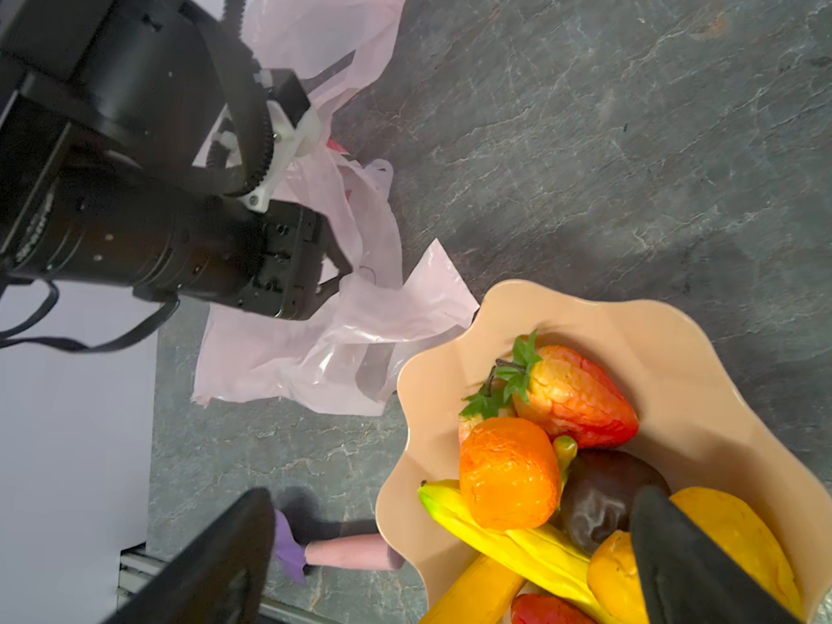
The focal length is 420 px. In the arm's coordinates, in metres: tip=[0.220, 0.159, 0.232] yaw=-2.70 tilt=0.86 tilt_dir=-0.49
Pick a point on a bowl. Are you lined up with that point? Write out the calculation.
Bowl: pixel (688, 378)
Where the gripper would land if lowered vertically: (625, 418)
Offset right in the image ≈ 0.034 m
Offset up in the image ≈ 0.022 m
Image right, in the arm's axes = (cos(yaw), sin(yaw)) = (cos(-2.70), sin(-2.70)) = (-0.904, -0.427)
Image up, in the arm's axes = (-sin(yaw), cos(yaw)) = (0.427, -0.904)
Move = offset right · image right + offset up · image up = 0.034 · (-0.904, -0.427) + 0.022 · (0.427, -0.904) = (-0.021, -0.034) m
Target = tip + move = (0.220, 0.159) + (-0.021, -0.034) = (0.199, 0.125) m
Distance to move = √((-0.021)² + (-0.034)²) = 0.040 m
Lined up (within 0.02 m)? 0.040 ≥ 0.02, so no
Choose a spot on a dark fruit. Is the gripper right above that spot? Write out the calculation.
Dark fruit: pixel (604, 496)
Where the gripper would land if lowered vertically: (625, 418)
Offset right in the image ≈ -0.011 m
Offset up in the image ≈ -0.037 m
Image right, in the arm's axes = (cos(yaw), sin(yaw)) = (cos(-2.70), sin(-2.70)) = (-0.904, -0.427)
Image up, in the arm's axes = (-sin(yaw), cos(yaw)) = (0.427, -0.904)
Move = offset right · image right + offset up · image up = -0.011 · (-0.904, -0.427) + (-0.037) · (0.427, -0.904) = (-0.006, 0.038) m
Target = tip + move = (0.220, 0.159) + (-0.006, 0.038) = (0.214, 0.197) m
Distance to move = √((-0.006)² + 0.038²) = 0.038 m
Lined up (within 0.02 m)? 0.038 ≥ 0.02, so no
